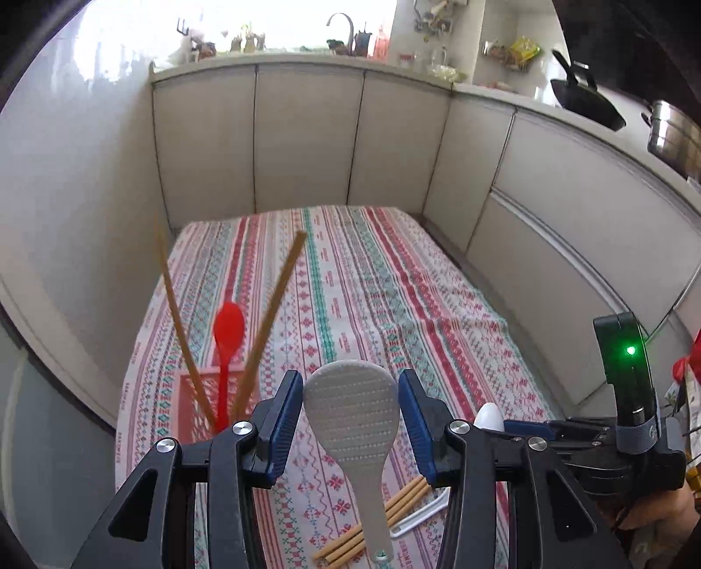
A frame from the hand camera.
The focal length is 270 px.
I want to know how far pixel [355, 94] is from the camera. Report lengths in inches. Roughly is fine. Write numbers in words. thirty-one inches
Camera distance of pixel [511, 185] in inches? Roughly is fine. Write numbers in words. twenty-nine inches
how far away is pixel [511, 185] from pixel [543, 193]
Report lengths in inches. Roughly is fine. Write numbers in words. five inches
Tell me how far into the scene pixel [299, 79] sits, measured from the camera. Report lengths in inches. Roughly is fine. Write numbers in words. twenty-seven inches
What's the depth to pixel [543, 193] in inches? Roughly is fine. Write numbers in words. twenty-four inches
Could you estimate how much farther pixel [292, 339] is from the camera than pixel [255, 465] in inches? Roughly is fine. Write numbers in words. twelve inches
Looking at this photo, what's the depth of pixel [253, 142] in inches? Roughly is fine. Write numbers in words. thirty-three inches
How distant is pixel [255, 465] from pixel [253, 142] in inches? Roughly is fine. Write numbers in words. forty-two inches
